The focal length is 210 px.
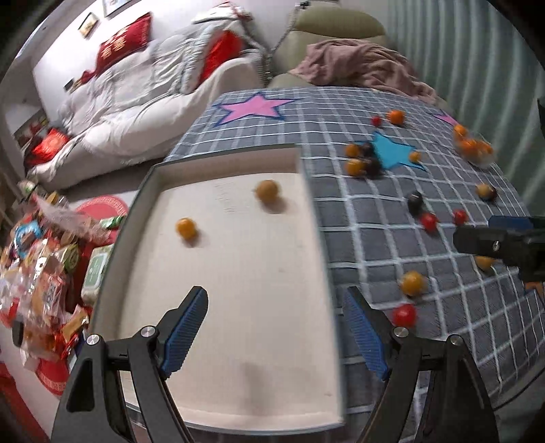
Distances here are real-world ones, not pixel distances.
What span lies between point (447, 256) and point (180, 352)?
25.3cm

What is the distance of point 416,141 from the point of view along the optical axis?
12.28 inches

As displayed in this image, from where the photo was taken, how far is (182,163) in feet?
0.856

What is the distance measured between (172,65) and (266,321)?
1.740 meters

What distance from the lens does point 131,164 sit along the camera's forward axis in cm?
109.5

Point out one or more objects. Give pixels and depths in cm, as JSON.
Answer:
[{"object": "brownish-yellow fruit", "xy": [266, 191], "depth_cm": 21.7}, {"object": "shallow cream tray", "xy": [155, 177], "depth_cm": 25.7}, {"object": "pink blanket", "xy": [368, 68], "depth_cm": 68.6}, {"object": "white-covered sofa", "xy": [136, 112], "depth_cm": 92.4}]

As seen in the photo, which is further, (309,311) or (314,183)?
(314,183)

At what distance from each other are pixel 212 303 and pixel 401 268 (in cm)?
17.7

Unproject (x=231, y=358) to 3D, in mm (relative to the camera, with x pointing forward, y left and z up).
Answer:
(140, 34, -97)

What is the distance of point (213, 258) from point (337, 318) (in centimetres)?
12.5

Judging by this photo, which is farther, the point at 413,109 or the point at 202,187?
the point at 413,109

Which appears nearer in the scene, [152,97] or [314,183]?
[314,183]

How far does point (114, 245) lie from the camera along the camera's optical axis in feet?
0.577

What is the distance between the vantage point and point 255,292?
0.565 ft

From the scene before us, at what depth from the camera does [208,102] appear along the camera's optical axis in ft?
2.664

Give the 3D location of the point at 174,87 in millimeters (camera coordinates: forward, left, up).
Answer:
(914, 588, 855)

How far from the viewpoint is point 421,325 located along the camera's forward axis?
13.9 cm

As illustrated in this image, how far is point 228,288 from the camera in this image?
0.176 meters
